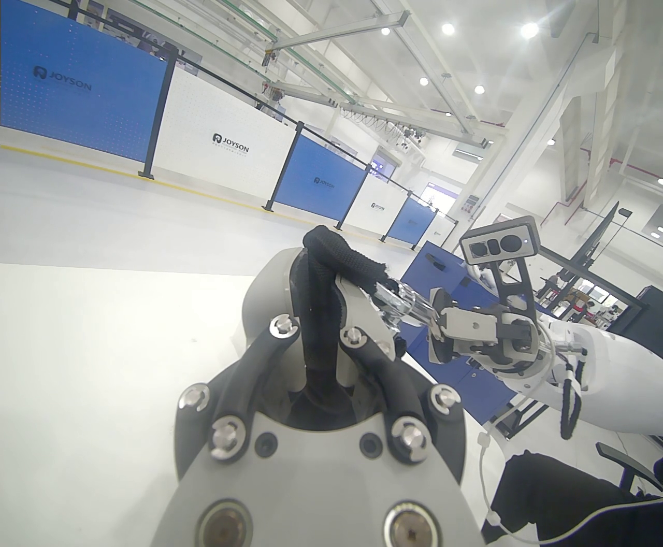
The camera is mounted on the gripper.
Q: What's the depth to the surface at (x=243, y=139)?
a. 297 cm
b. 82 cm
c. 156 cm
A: a
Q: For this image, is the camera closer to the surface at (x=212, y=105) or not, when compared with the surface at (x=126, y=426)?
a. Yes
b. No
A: b
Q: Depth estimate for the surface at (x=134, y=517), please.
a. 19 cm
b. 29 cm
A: a
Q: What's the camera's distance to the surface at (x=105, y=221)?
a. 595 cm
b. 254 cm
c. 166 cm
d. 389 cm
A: c
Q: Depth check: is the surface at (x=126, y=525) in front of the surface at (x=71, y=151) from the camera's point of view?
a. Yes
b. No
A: a
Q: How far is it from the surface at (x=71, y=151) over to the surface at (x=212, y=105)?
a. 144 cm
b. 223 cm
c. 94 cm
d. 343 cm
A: a
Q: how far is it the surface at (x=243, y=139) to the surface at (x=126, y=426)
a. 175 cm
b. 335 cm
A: b
